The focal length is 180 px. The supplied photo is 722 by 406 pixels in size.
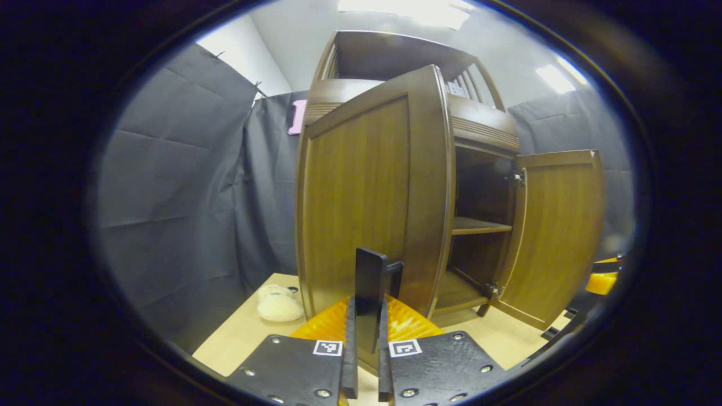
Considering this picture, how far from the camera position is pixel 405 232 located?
118 mm

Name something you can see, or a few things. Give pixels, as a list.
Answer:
- dark handle (370, 279)

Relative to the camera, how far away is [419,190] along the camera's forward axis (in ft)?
0.353

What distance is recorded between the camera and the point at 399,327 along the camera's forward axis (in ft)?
0.228

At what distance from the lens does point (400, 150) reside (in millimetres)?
122

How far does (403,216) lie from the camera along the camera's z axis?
0.120 meters

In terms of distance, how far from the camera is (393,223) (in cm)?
12.6
